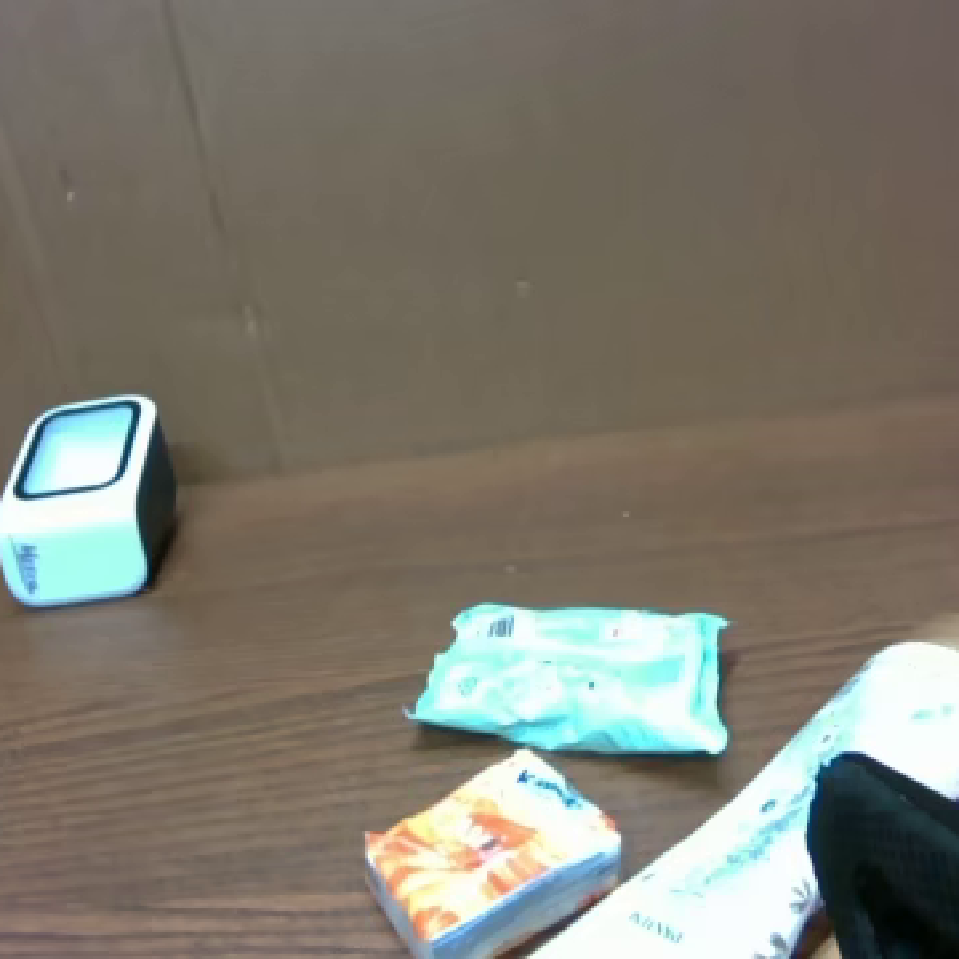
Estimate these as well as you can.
Query: In the picture, would the white barcode scanner be moved right or left to get to the teal packet?
[A] left
[B] right
Result: [B]
Query: What depth direction, closer to the camera or farther from it, takes the white barcode scanner to the teal packet?
[A] farther
[B] closer
Result: [B]
Query: vertically in the picture, does the white barcode scanner go down or up to reach the teal packet?
[A] down
[B] up
Result: [A]
